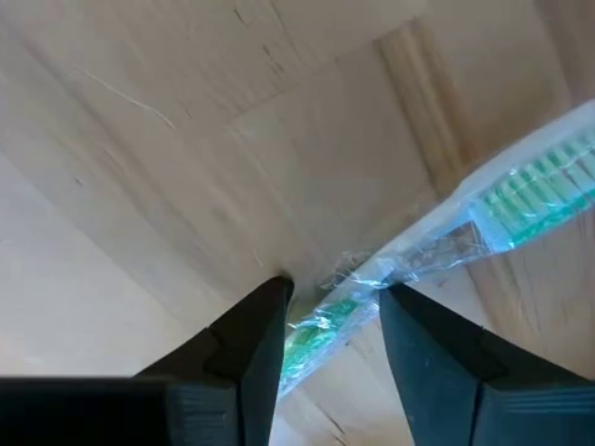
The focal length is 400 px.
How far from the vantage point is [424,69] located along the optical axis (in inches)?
3.27

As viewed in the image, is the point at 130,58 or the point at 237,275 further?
the point at 237,275

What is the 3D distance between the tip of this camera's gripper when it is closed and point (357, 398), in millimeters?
42

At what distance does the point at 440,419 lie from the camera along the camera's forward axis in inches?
2.98

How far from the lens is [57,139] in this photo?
0.275 ft

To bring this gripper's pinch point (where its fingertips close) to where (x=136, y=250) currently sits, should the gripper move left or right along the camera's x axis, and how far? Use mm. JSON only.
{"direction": "left", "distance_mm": 52}

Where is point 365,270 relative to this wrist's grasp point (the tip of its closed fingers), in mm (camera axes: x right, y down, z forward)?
(4, -8, -10)

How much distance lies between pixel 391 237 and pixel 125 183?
2.50 inches

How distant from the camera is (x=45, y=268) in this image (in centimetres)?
9.9

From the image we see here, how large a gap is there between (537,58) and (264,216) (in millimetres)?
69

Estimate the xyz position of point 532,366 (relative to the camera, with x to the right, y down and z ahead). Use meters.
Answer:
(0.036, 0.022, 0.061)

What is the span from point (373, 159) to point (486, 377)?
0.167 feet

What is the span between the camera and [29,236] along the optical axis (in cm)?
9.4

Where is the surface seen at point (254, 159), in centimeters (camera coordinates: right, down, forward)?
(-1.0, -1.4, 9.0)

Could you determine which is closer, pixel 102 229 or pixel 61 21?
pixel 61 21

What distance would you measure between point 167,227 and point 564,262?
0.103 metres

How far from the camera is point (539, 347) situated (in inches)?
4.71

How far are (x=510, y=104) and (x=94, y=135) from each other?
0.089m

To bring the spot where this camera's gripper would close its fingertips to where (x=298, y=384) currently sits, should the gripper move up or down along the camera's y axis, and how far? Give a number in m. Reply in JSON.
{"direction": "down", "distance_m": 0.029}

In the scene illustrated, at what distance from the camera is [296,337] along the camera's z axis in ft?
0.358

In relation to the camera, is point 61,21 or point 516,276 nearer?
point 61,21

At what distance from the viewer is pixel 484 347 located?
6.8 centimetres

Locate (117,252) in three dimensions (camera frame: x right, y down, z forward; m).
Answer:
(-0.044, 0.007, 0.098)

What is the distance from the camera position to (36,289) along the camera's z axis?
10.2cm
